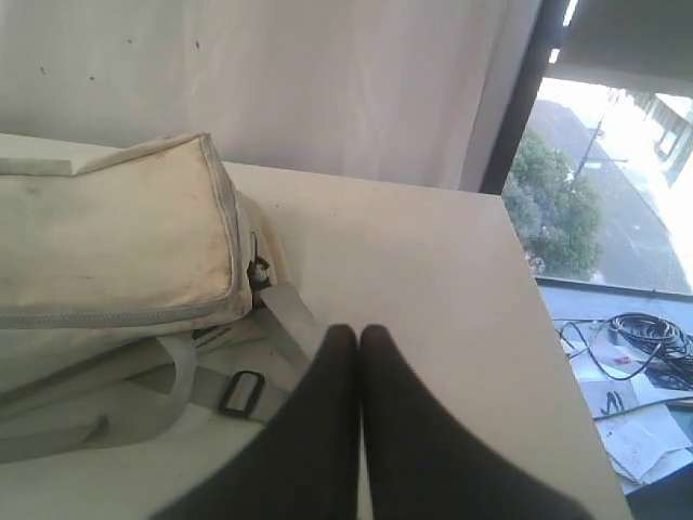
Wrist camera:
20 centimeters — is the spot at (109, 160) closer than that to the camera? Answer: no
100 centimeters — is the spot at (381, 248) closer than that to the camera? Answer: yes
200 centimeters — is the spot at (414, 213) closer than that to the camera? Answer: yes
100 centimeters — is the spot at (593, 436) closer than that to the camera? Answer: yes
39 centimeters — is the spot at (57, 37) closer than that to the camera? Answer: no
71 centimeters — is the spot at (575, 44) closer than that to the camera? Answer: no
